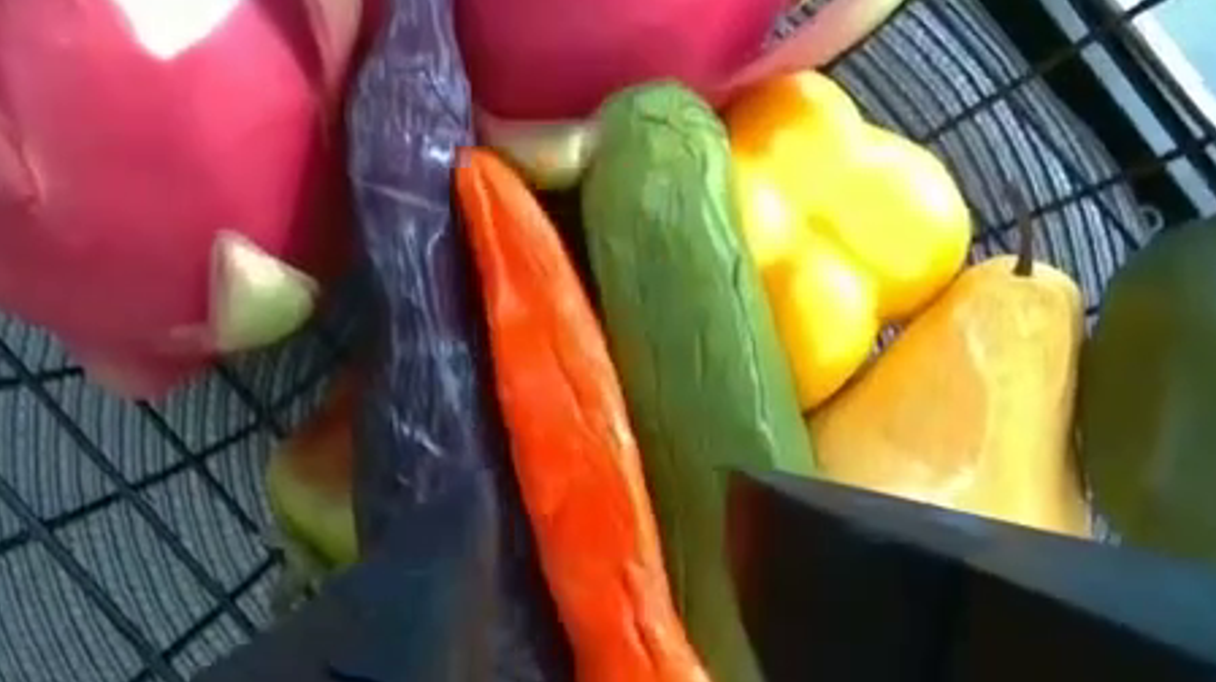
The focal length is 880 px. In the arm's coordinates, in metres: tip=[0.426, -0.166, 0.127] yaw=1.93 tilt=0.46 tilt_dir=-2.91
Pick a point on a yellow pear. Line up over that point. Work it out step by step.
Yellow pear: pixel (979, 407)
Where the gripper would land: (586, 490)
Error right in the image: about 0.078 m
Error up in the image: about 0.014 m
Image right, in the arm's axes = (cos(yaw), sin(yaw)) = (cos(1.93), sin(1.93)) = (-0.352, 0.936)
Image up, in the arm's axes = (-sin(yaw), cos(yaw)) = (-0.936, -0.352)
Move = error right * image right + error up * image up = 0.078 * (-0.352, 0.936) + 0.014 * (-0.936, -0.352) = (-0.041, 0.068) m
Goal = tip + move = (0.426, -0.166) + (-0.041, 0.068) = (0.385, -0.098) m
Length of the move = sqrt((-0.041)^2 + 0.068^2) = 0.079 m
Lined up already (within 0.02 m)? 0.079 >= 0.02, so no
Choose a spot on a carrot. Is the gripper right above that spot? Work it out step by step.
Carrot: pixel (570, 488)
Where the gripper would land: (586, 490)
Error right in the image: about -0.002 m
Error up in the image: about 0.000 m
Image right, in the arm's axes = (cos(yaw), sin(yaw)) = (cos(1.93), sin(1.93)) = (-0.352, 0.936)
Image up, in the arm's axes = (-sin(yaw), cos(yaw)) = (-0.936, -0.352)
Move = error right * image right + error up * image up = -0.002 * (-0.352, 0.936) + 0.000 * (-0.936, -0.352) = (0.001, -0.002) m
Goal = tip + move = (0.426, -0.166) + (0.001, -0.002) = (0.427, -0.168) m
Length of the move = sqrt(0.001^2 + (-0.002)^2) = 0.002 m
Lined up (within 0.02 m)? 0.002 < 0.02, so yes
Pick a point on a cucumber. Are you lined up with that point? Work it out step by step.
Cucumber: pixel (691, 353)
Where the gripper would land: (586, 490)
Error right in the image: about 0.018 m
Error up in the image: about 0.021 m
Image right, in the arm's axes = (cos(yaw), sin(yaw)) = (cos(1.93), sin(1.93)) = (-0.352, 0.936)
Image up, in the arm's axes = (-sin(yaw), cos(yaw)) = (-0.936, -0.352)
Move = error right * image right + error up * image up = 0.018 * (-0.352, 0.936) + 0.021 * (-0.936, -0.352) = (-0.026, 0.009) m
Goal = tip + move = (0.426, -0.166) + (-0.026, 0.009) = (0.400, -0.157) m
Length of the move = sqrt((-0.026)^2 + 0.009^2) = 0.028 m
Lined up (within 0.02 m)? 0.028 >= 0.02, so no
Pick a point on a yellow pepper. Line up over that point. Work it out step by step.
Yellow pepper: pixel (838, 244)
Where the gripper would land: (586, 490)
Error right in the image: about 0.053 m
Error up in the image: about 0.046 m
Image right, in the arm's axes = (cos(yaw), sin(yaw)) = (cos(1.93), sin(1.93)) = (-0.352, 0.936)
Image up, in the arm's axes = (-sin(yaw), cos(yaw)) = (-0.936, -0.352)
Move = error right * image right + error up * image up = 0.053 * (-0.352, 0.936) + 0.046 * (-0.936, -0.352) = (-0.062, 0.033) m
Goal = tip + move = (0.426, -0.166) + (-0.062, 0.033) = (0.364, -0.133) m
Length of the move = sqrt((-0.062)^2 + 0.033^2) = 0.070 m
Lined up already (within 0.02 m)? 0.070 >= 0.02, so no
